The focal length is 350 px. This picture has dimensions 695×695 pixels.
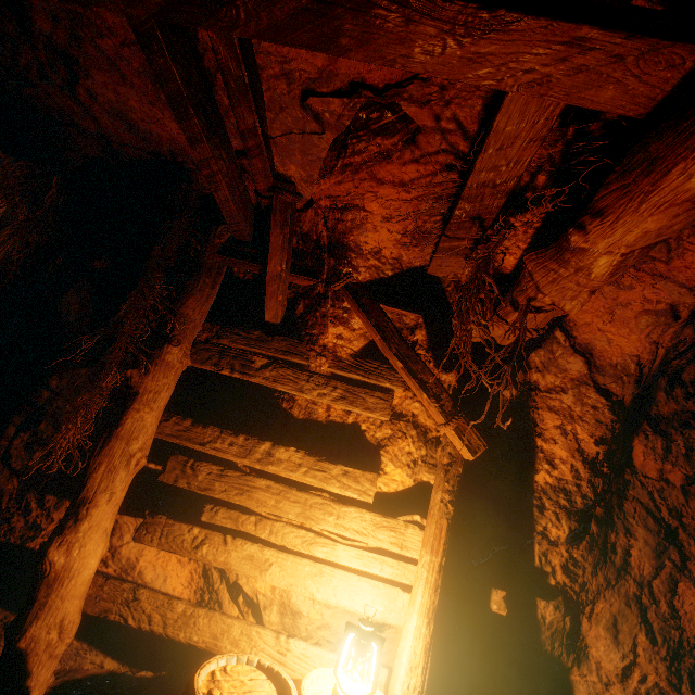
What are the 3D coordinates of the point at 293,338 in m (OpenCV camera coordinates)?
(-0.52, -0.09, 3.38)

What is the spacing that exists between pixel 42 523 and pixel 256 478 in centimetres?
213

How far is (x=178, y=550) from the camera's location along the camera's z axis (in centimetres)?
283

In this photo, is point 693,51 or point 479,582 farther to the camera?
point 479,582

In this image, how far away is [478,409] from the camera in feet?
10.2

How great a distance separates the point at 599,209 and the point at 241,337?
9.42 ft

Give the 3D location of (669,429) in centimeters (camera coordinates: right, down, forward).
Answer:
(311, 79, 336)

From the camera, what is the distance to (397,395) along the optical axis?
3.25 metres

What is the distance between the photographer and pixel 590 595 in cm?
305

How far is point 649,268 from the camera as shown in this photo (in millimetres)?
2609

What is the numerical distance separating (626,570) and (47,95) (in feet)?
20.6

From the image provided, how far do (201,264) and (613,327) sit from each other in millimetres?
3701

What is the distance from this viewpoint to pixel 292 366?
130 inches

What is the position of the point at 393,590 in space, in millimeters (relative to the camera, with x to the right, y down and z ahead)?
(367, 1928, 2760)

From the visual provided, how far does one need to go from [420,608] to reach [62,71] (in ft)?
15.1

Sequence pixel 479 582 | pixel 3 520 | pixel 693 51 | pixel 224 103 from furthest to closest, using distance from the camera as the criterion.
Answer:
pixel 3 520
pixel 479 582
pixel 224 103
pixel 693 51

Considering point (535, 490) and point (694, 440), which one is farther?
point (694, 440)

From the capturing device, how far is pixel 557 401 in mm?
3279

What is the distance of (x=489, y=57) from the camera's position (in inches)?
55.0

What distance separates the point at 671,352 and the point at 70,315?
5.81 meters

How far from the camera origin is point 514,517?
313 centimetres

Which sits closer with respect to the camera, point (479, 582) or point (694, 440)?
point (479, 582)

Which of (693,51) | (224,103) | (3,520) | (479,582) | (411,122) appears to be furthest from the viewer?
(3,520)
